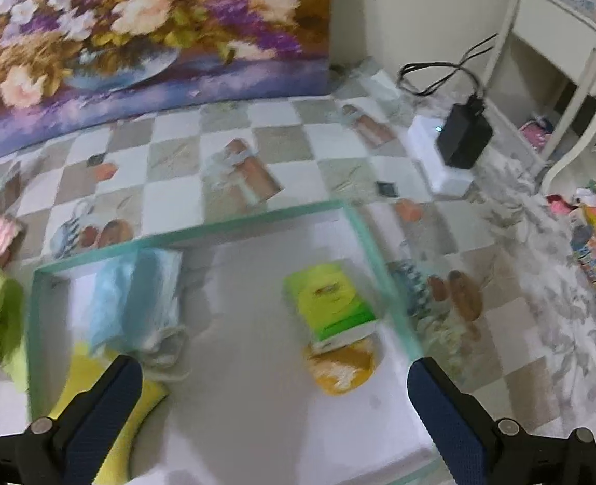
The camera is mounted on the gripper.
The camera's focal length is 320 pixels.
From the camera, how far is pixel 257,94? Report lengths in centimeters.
40.8 centimeters

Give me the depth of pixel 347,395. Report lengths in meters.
0.215 meters

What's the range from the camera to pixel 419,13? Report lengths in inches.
16.1 inches

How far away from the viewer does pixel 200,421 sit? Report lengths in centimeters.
19.4 centimeters

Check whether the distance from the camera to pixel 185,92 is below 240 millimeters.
no

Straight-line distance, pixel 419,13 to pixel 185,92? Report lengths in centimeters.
40.7 centimeters

